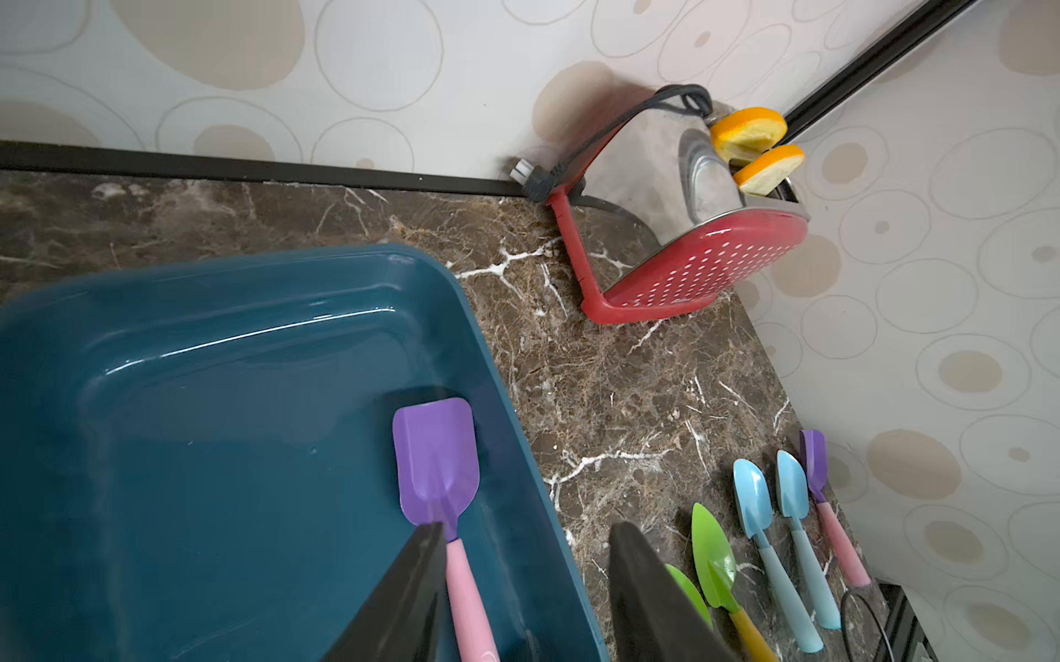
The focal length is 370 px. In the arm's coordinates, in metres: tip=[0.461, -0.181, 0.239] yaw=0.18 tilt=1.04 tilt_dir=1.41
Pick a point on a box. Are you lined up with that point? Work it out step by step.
Box: pixel (172, 373)
Going straight down, the gripper lands at: (374, 539)
Offset right in the image ≈ -0.142 m
Offset up in the image ≈ 0.090 m
Image right, in the arm's axes = (cos(yaw), sin(yaw)) = (cos(0.18), sin(0.18)) = (0.984, 0.179)
Image up, in the arm's axes = (-sin(yaw), cos(yaw)) = (-0.179, 0.984)
Move = offset right × image right + offset up × image up = -0.142 × (0.984, 0.179) + 0.090 × (-0.179, 0.984) = (-0.156, 0.063) m
Goal = tip + move = (0.461, -0.181) + (-0.156, 0.063) = (0.305, -0.118) m
Distance to move = √((-0.156)² + 0.063²) = 0.168 m
Lined up (within 0.02 m)? 0.168 ≥ 0.02, so no
